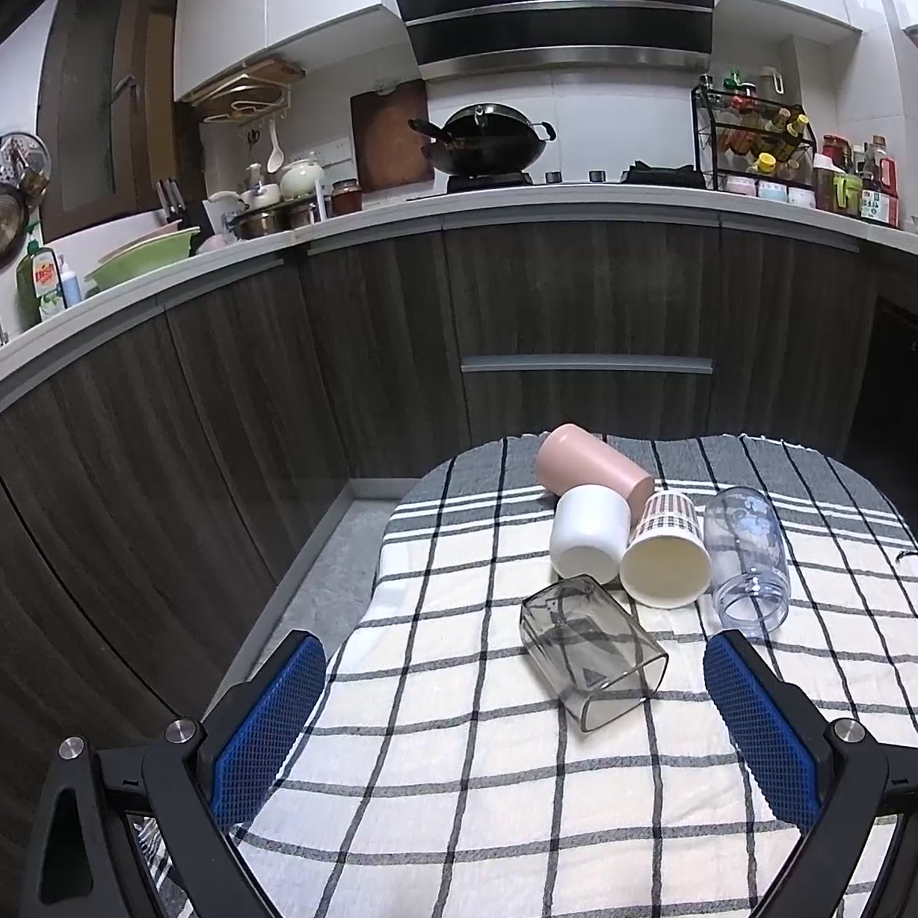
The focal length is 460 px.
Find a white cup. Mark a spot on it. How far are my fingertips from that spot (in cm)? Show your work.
Where the fingertips would meet: at (512, 622), depth ~ 13.1 cm
White cup: at (589, 535), depth ~ 35.3 cm
Ahead = object depth - fingertip depth = 35.3 - 13.1 = 22.2 cm
Right of the fingertips ~ 6.0 cm
Down from the fingertips ~ -1.0 cm
Total distance = sqrt(ahead**2 + right**2 + down**2) = sqrt(22.2**2 + 6.0**2 + (-1.0)**2) = 23.0 cm
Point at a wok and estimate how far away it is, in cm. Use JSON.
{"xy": [494, 139], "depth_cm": 83.7}
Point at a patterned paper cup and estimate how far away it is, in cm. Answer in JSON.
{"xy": [667, 554], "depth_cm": 33.6}
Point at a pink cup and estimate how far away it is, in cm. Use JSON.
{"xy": [587, 464], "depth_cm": 43.3}
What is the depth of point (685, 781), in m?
0.236
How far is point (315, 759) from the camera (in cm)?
26.0
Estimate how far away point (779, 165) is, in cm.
84.9
